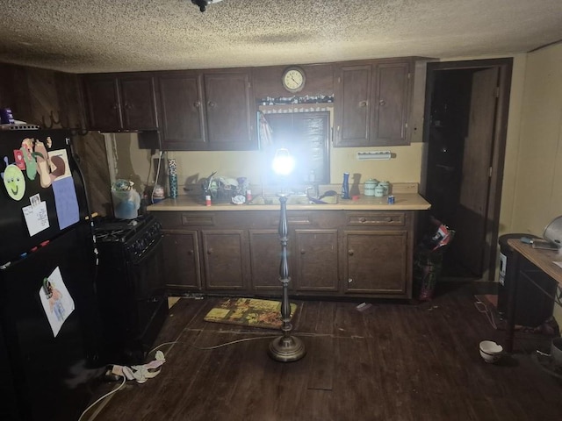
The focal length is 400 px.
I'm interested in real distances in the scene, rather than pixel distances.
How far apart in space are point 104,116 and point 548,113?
3727 mm

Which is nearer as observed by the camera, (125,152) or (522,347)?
(522,347)

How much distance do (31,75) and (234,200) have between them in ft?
6.02

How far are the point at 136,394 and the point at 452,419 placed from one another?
5.99ft

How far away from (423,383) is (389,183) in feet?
5.92

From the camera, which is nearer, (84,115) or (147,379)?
(147,379)

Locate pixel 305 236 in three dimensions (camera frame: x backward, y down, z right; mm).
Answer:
(-3377, 221, 206)

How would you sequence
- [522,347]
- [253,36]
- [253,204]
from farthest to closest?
[253,204] → [522,347] → [253,36]

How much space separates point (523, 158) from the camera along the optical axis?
3.37m

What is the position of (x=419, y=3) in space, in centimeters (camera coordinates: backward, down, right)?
(-170, -89, 59)

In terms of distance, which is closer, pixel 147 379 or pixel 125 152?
pixel 147 379

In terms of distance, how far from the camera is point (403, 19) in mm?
1984

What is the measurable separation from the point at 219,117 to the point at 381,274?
1980mm

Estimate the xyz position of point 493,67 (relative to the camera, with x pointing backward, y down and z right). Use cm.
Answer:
(-343, -124, 184)

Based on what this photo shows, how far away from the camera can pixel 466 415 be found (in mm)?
2145

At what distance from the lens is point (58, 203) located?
1.99 meters

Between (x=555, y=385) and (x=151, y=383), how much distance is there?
2.46m

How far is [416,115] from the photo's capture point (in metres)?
3.50

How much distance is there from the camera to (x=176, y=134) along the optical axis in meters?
3.64

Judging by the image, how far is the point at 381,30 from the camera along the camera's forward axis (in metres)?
2.21

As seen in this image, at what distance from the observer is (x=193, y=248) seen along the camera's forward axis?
11.6 feet

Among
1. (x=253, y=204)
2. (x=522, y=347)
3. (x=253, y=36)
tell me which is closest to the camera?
(x=253, y=36)

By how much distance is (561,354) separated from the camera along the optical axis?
249 centimetres
